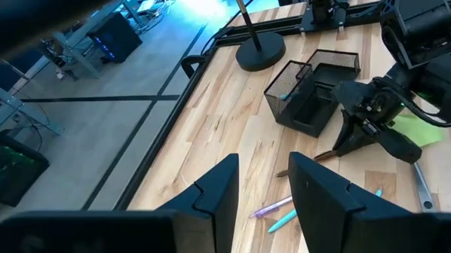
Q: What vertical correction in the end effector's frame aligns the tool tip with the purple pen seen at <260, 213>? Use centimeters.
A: 25.1 cm down
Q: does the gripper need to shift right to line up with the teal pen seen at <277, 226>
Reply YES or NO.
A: YES
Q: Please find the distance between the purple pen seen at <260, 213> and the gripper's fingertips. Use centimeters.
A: 36.3 cm
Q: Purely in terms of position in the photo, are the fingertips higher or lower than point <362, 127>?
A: lower
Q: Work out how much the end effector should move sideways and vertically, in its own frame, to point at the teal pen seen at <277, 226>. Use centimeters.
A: 4.7 cm right; 25.3 cm down
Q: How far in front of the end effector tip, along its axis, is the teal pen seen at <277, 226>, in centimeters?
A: 23.3 cm
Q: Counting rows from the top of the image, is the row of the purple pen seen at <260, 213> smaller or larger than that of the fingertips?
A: larger
